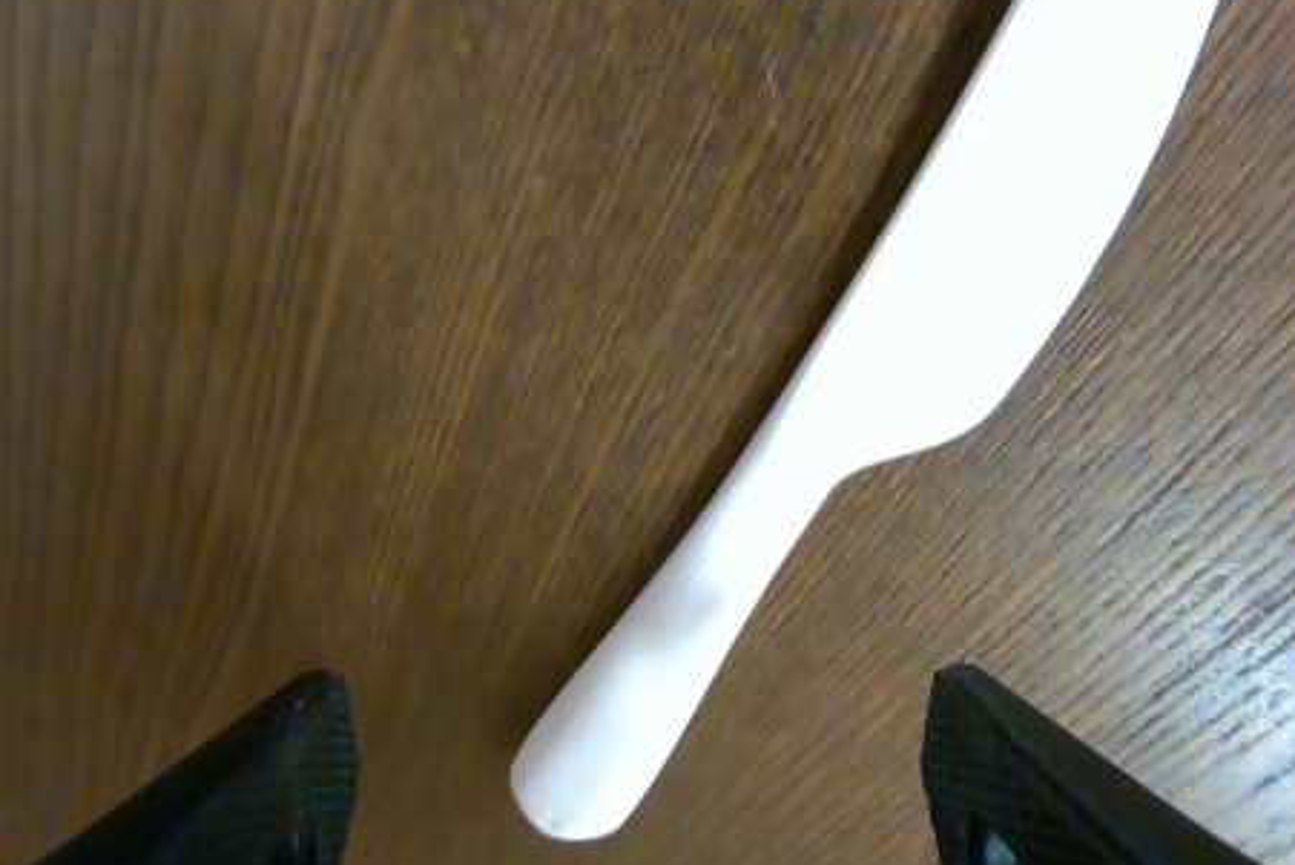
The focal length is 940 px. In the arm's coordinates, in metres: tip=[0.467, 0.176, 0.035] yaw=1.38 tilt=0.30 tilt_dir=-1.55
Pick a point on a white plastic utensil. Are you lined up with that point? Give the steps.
White plastic utensil: pixel (960, 297)
Where the gripper would land: (725, 491)
Gap right in the picture: about 0.025 m
Gap up in the picture: about 0.032 m
Picture right, in the arm's axes = (cos(yaw), sin(yaw)) = (cos(1.38), sin(1.38)) = (0.190, 0.982)
Picture up, in the arm's axes = (-sin(yaw), cos(yaw)) = (-0.982, 0.190)
Move = gap right * picture right + gap up * picture up = 0.025 * (0.190, 0.982) + 0.032 * (-0.982, 0.190) = (-0.027, 0.031) m
Target = tip + move = (0.467, 0.176) + (-0.027, 0.031) = (0.440, 0.207) m
Length of the move = sqrt((-0.027)^2 + 0.031^2) = 0.041 m
Lined up (within 0.02 m)? 0.041 >= 0.02, so no
